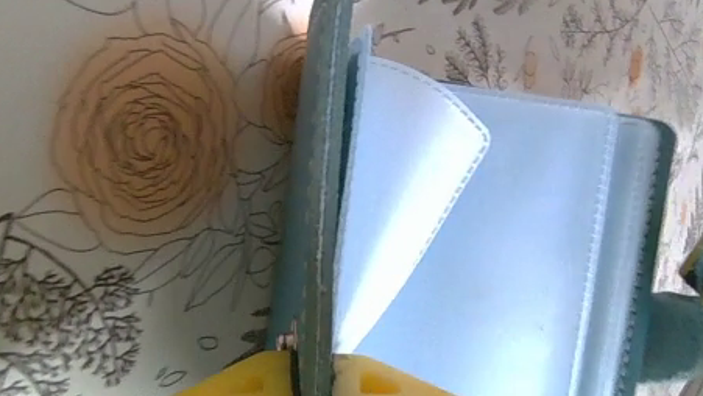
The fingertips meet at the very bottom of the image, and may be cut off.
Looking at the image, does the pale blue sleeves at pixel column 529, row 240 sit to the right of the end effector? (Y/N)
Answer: Y.
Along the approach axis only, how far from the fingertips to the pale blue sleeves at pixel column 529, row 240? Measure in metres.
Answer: 0.039 m.
